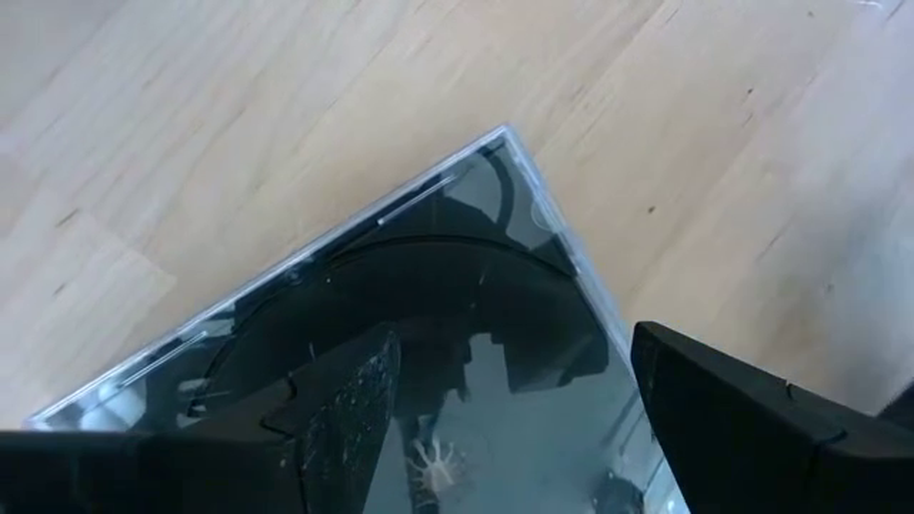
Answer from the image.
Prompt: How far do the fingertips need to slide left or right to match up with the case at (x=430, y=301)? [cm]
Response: It comes to 1.8 cm left.

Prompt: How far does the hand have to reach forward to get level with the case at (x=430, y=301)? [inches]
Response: Around 0.5 in to go.

